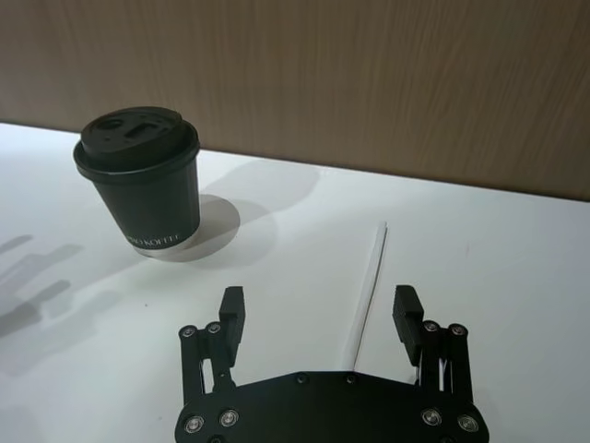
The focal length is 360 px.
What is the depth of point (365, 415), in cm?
10.3
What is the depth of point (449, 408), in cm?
10.4
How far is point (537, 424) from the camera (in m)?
0.22
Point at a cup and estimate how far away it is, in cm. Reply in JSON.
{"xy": [135, 152], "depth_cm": 24.4}
